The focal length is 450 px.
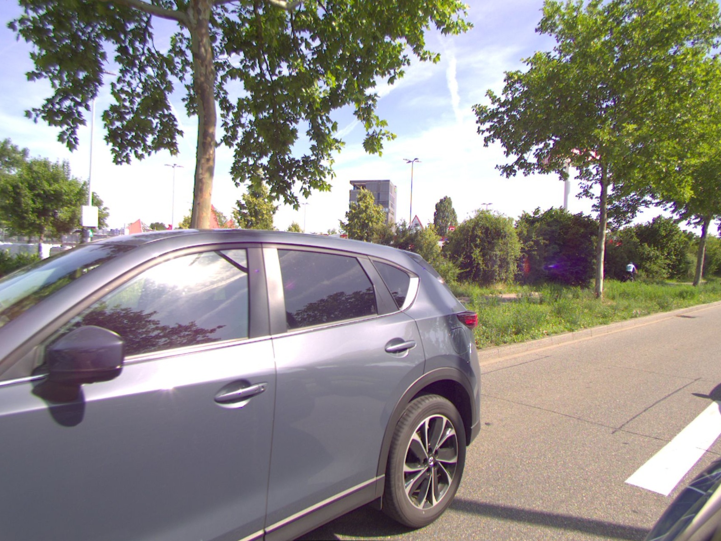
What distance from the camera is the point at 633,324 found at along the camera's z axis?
12159mm

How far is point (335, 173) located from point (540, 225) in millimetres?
21767

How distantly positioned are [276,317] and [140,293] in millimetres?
2101

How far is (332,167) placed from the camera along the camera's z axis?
26.0 feet

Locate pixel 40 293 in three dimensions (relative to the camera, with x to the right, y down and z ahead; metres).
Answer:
(-1.86, 0.13, 2.52)

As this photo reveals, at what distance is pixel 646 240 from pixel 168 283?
5446 centimetres

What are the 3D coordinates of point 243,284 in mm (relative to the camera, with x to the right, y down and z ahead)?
(-635, 75, 2388)

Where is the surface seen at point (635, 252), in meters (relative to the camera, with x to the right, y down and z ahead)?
(23.24, -1.48, 39.05)

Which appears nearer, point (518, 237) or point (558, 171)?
point (558, 171)

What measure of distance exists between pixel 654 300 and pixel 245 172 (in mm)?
15178

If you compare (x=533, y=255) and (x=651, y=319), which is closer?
(x=651, y=319)

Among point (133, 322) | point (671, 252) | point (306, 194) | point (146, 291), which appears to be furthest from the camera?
point (671, 252)

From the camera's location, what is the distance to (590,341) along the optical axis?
9.36 m

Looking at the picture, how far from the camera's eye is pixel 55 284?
8.51 feet

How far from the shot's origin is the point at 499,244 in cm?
2310

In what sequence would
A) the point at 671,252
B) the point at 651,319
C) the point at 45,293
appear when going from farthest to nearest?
the point at 671,252 > the point at 651,319 > the point at 45,293

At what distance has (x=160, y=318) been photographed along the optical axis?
9.23 ft

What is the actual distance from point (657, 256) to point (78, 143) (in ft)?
167

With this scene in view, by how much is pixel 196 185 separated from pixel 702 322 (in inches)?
544

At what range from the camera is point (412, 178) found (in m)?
49.3

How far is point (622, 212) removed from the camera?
28420mm

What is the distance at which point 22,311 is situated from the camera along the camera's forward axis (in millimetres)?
2523
